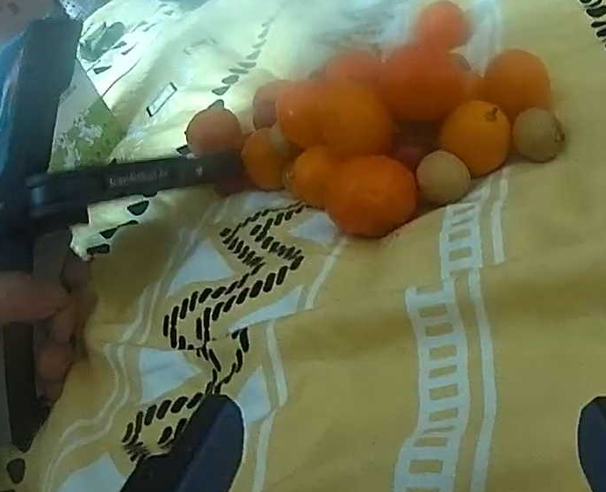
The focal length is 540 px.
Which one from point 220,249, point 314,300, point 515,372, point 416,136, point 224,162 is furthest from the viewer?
point 224,162

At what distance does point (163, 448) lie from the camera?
212 mm

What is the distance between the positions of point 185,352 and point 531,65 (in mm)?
217

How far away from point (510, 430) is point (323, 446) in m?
0.064

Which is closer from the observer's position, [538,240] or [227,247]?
[538,240]

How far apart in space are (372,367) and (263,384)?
47 millimetres

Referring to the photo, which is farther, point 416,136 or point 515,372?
point 416,136

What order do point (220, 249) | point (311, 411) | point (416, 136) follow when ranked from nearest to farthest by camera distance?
point (311, 411) < point (416, 136) < point (220, 249)

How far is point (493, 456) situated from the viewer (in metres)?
0.148

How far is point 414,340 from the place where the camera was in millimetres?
196

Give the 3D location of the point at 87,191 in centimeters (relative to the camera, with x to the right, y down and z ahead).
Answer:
(-10.1, -2.5, 23.6)

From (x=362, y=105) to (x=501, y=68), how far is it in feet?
0.233

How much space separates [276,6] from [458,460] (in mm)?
561

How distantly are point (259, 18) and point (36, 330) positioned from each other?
446 mm

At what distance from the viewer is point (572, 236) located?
18.4 cm

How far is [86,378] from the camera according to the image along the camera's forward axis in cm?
27.0

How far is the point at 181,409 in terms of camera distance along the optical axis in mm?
226

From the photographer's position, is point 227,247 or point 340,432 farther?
point 227,247

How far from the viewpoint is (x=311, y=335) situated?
8.66 inches

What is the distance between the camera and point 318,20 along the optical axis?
0.473 metres

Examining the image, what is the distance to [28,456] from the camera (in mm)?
249

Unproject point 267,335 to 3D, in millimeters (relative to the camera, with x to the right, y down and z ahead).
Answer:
(-16, 38, 230)

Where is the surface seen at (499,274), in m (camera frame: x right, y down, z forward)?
(0.070, 0.010, 0.184)
